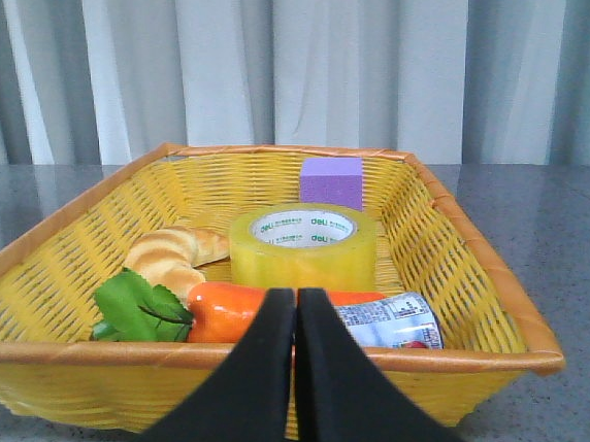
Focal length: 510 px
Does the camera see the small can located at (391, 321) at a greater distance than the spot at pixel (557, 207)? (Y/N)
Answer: N
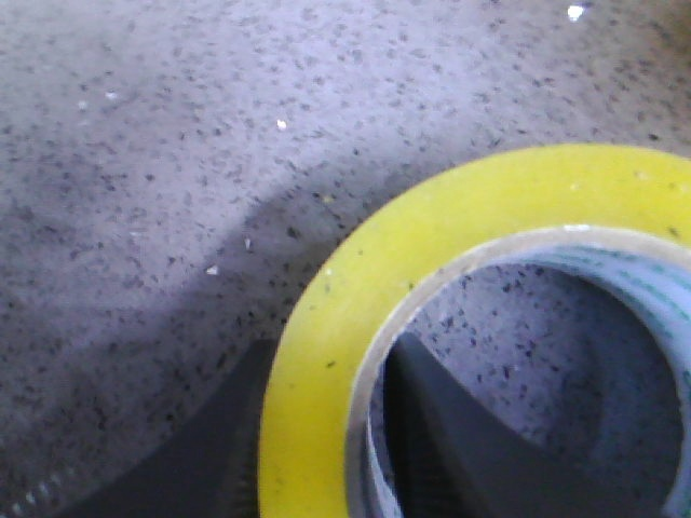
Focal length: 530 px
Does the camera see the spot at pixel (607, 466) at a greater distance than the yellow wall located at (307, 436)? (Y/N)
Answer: Y
